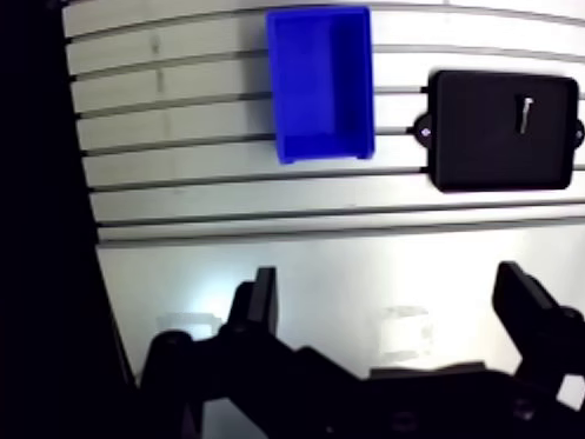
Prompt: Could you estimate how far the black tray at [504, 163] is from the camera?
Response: Around 20.8 inches.

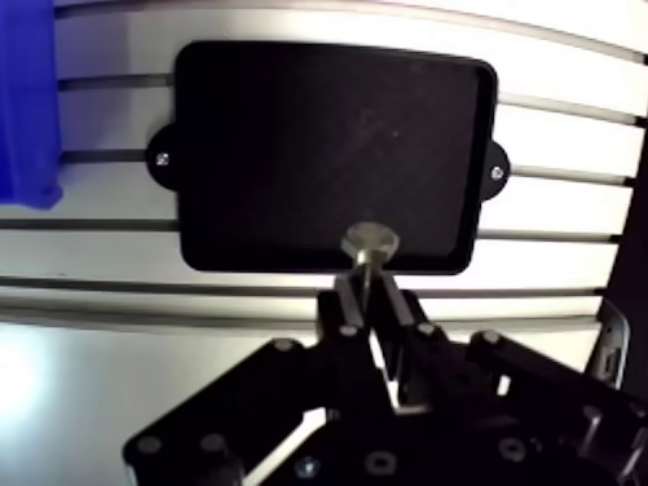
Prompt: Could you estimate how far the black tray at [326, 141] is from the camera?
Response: Around 12.2 inches.

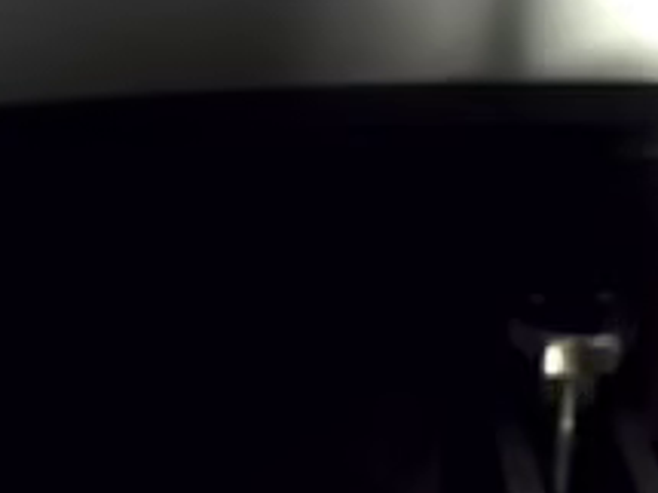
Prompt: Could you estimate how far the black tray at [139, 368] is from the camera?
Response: Around 7.0 inches.

